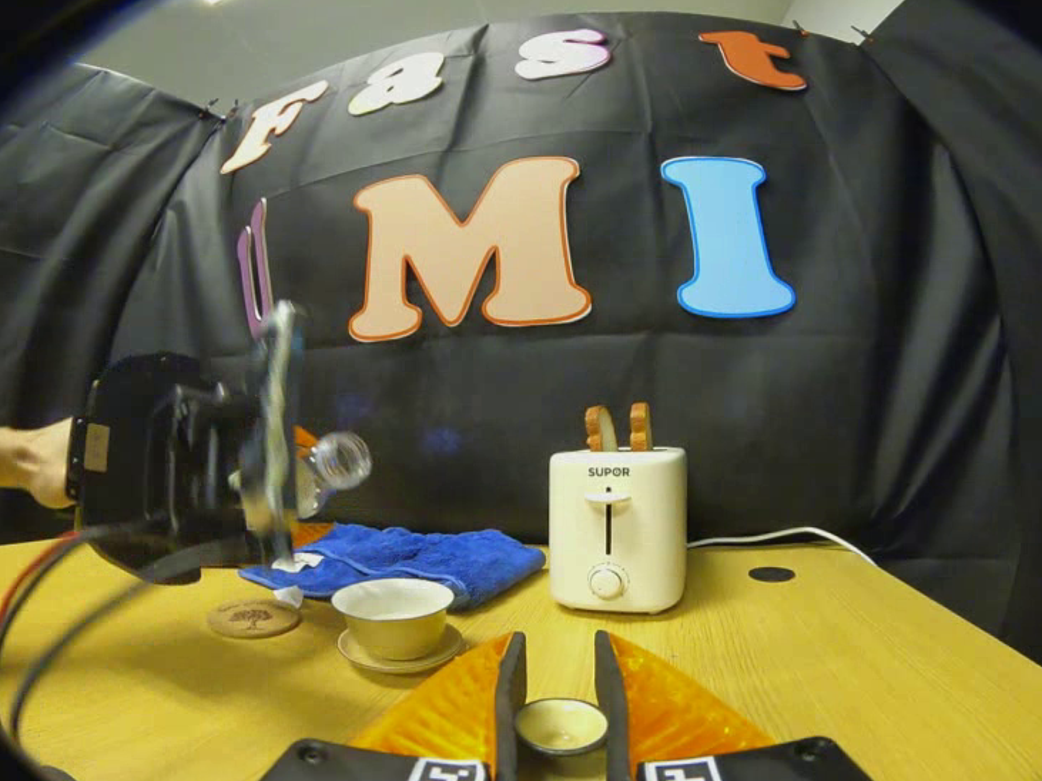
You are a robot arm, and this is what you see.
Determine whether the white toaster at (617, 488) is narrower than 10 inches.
Yes.
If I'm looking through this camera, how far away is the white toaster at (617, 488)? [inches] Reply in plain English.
The white toaster at (617, 488) sits about 15.6 inches away.
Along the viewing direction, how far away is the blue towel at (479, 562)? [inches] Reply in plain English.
Close to 18.2 inches.
